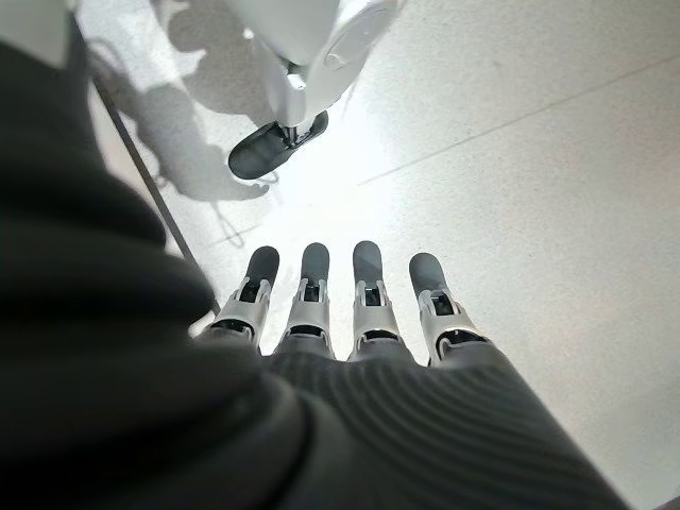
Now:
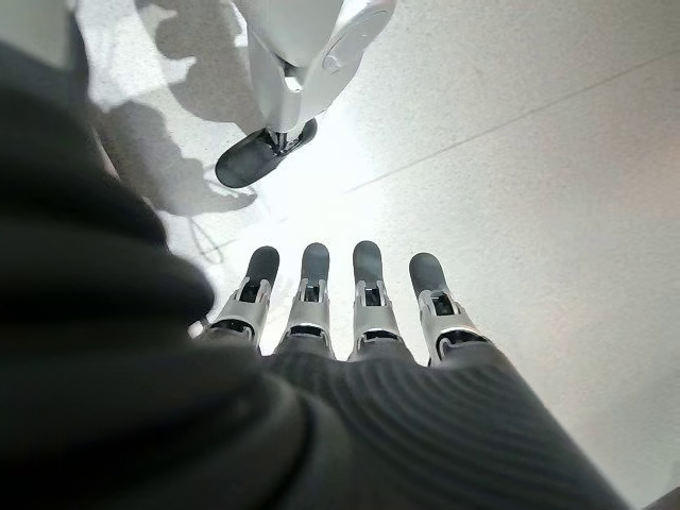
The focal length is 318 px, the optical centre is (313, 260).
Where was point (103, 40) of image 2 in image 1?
[121, 32]
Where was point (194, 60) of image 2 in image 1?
[207, 52]
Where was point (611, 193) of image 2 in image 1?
[632, 191]
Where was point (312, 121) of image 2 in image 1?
[323, 114]
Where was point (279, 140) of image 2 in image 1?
[290, 134]
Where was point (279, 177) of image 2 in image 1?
[292, 169]
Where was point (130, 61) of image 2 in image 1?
[147, 53]
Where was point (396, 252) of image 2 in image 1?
[404, 246]
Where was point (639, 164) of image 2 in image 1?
[662, 161]
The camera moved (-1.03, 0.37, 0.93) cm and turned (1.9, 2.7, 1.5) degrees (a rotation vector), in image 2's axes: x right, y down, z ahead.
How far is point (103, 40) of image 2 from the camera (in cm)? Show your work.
Match in image 1: (121, 32)
Lens distortion: small
Corrected for the turn = (121, 32) rotated by (-1.9, -2.7, -1.5) degrees = (99, 46)
Shift in y = 46 - 40 = 6 px, too small to triangulate
Depth by eye: about 43.9 cm
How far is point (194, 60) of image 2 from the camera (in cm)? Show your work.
Match in image 1: (207, 52)
Lens distortion: small
Corrected for the turn = (207, 52) rotated by (-1.9, -2.7, -1.5) degrees = (187, 66)
Shift in x = 187 - 194 = -7 px, too small to triangulate
Depth by eye: about 46.2 cm
